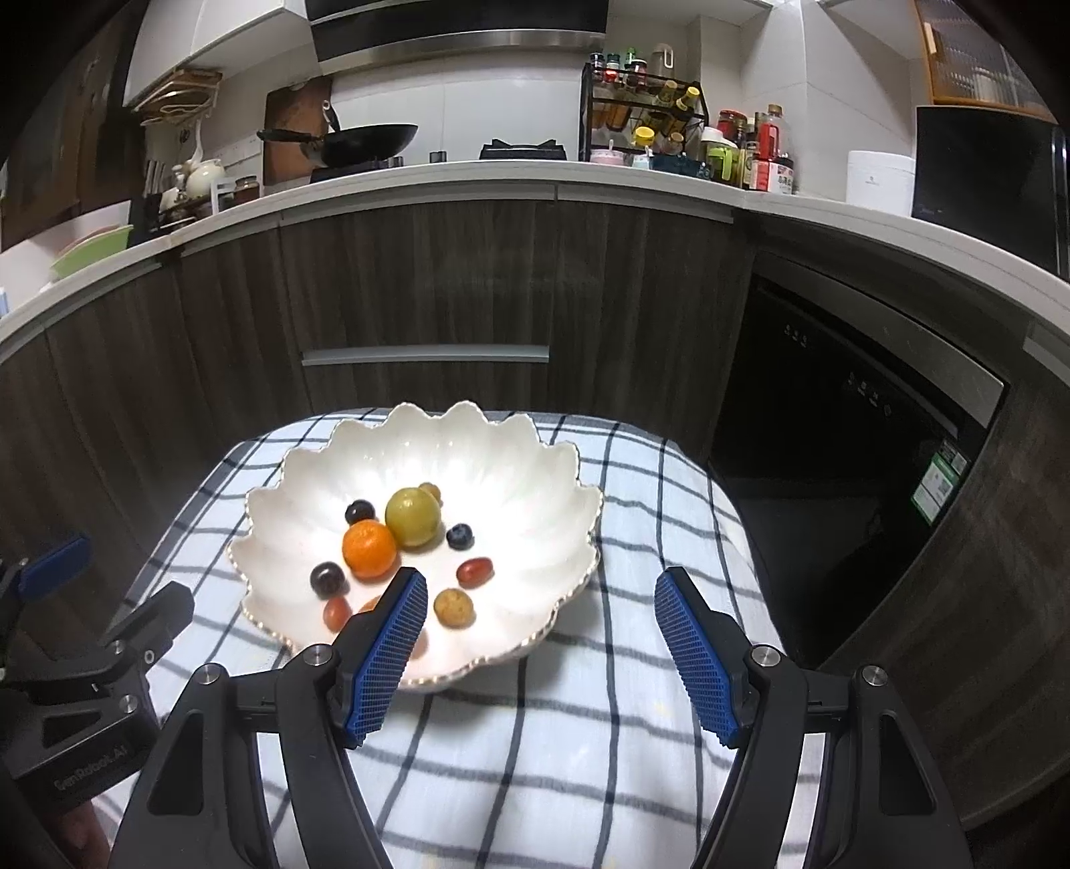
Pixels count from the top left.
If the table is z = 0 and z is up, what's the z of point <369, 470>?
approx. 0.030 meters

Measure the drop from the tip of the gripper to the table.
approx. 0.151 meters

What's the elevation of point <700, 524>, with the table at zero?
approx. 0.000 meters

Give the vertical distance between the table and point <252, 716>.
approx. 0.183 meters

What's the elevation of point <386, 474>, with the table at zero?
approx. 0.024 meters

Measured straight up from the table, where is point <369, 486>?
approx. 0.020 meters

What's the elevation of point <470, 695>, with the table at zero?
approx. 0.000 meters

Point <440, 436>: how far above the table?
approx. 0.044 meters

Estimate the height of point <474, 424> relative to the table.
approx. 0.055 meters

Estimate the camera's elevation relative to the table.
approx. 0.257 meters

